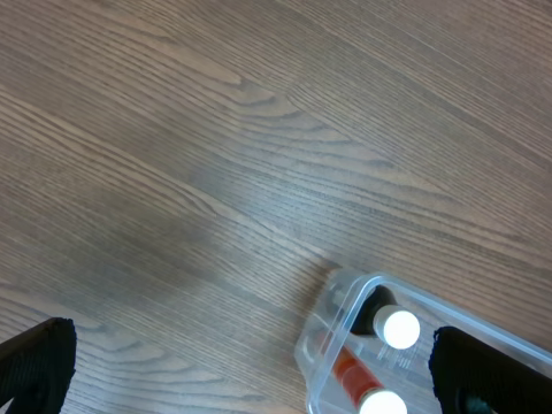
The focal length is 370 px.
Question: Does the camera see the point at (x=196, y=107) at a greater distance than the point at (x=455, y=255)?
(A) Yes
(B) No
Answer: B

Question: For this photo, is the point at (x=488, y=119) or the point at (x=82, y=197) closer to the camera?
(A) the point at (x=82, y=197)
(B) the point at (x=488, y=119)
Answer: A

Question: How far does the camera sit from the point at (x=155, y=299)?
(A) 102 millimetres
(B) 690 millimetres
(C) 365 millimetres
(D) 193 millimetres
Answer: C

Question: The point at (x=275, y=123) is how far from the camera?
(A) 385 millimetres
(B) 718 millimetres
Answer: A

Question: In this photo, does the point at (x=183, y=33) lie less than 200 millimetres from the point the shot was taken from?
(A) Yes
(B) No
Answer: B

